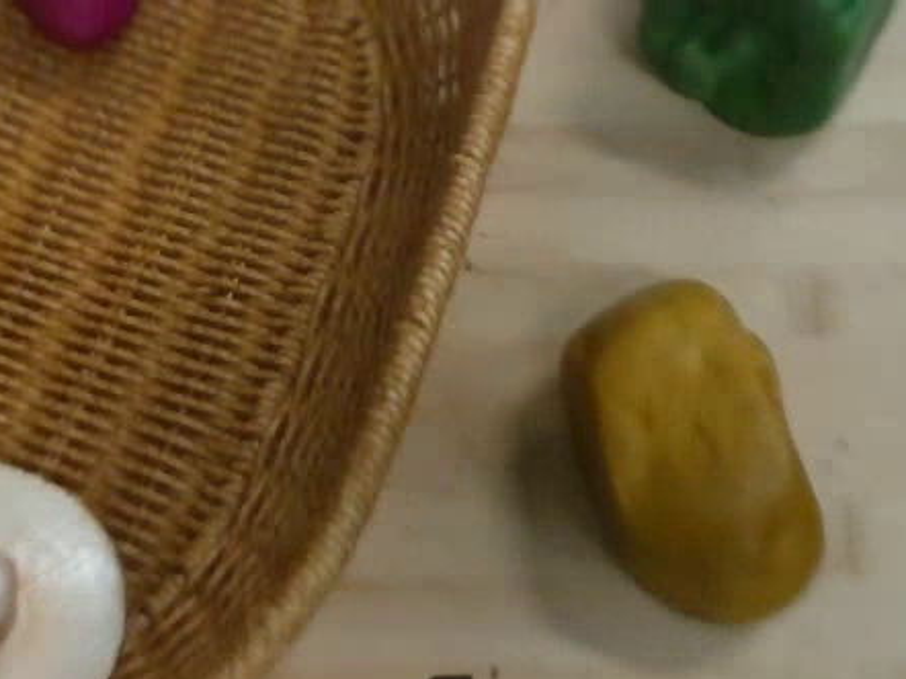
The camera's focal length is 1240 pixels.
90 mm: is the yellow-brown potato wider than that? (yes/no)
No.

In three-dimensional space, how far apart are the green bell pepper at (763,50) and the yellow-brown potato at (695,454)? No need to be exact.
128 mm.

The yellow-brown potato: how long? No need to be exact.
91 mm.

